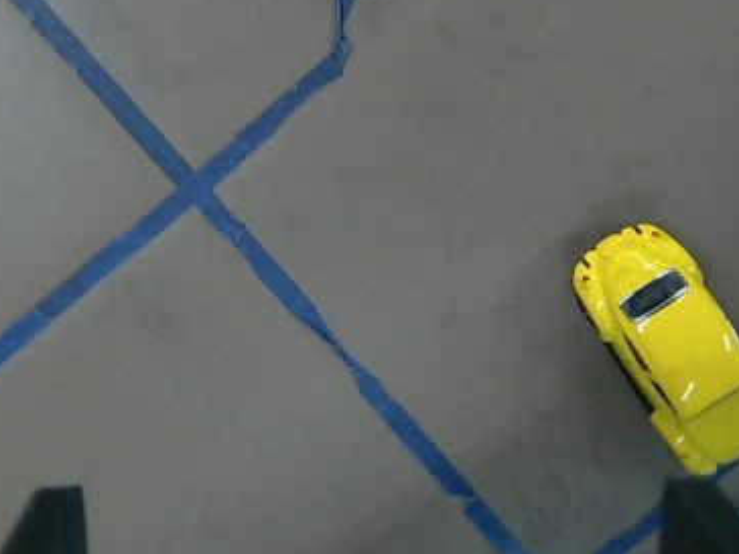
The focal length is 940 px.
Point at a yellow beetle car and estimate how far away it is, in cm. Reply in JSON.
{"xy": [648, 303], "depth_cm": 36.2}
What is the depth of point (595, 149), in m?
0.39
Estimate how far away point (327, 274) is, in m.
0.39
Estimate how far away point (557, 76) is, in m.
0.38
